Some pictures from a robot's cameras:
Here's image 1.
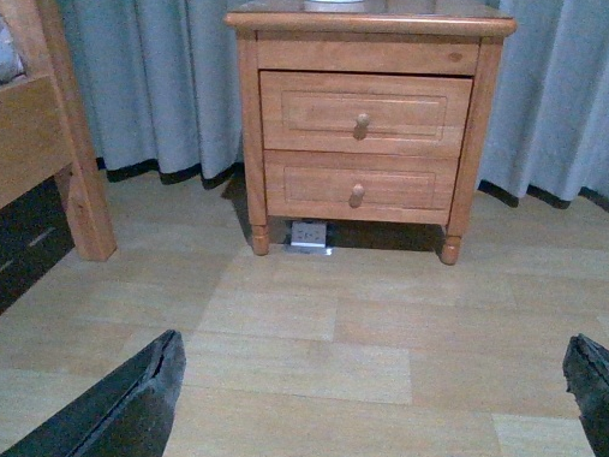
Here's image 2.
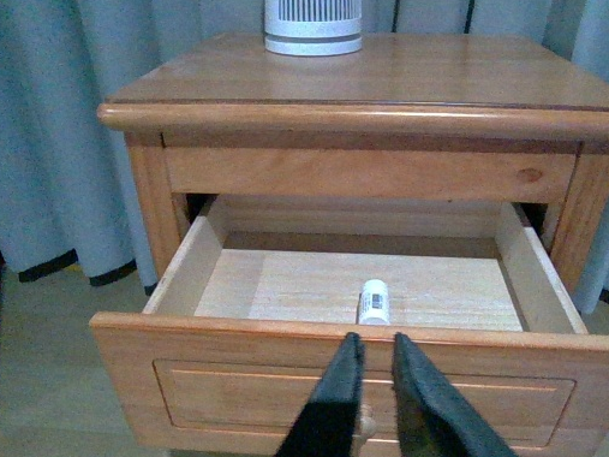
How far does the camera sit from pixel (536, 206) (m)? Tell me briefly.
The camera is 0.487 m from pixel (536, 206).
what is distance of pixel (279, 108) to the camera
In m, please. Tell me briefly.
Its depth is about 0.420 m.
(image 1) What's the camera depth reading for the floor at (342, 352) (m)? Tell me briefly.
0.798 m or so.
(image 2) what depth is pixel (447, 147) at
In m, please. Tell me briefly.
It's roughly 0.430 m from the lens.
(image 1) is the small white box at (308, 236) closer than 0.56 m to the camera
nope
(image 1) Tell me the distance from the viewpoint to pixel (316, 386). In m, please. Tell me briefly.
Maybe 0.737 m.
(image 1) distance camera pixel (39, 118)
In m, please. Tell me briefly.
0.813 m or so.
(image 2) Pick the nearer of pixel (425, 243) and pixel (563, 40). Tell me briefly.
Should be pixel (425, 243).
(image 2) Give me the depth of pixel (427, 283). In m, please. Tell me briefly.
I'd estimate 0.521 m.
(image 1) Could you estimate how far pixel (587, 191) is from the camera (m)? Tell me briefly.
About 1.333 m from the camera.
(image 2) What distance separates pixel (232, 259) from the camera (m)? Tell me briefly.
0.574 m from the camera.
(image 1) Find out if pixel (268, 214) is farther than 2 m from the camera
nope
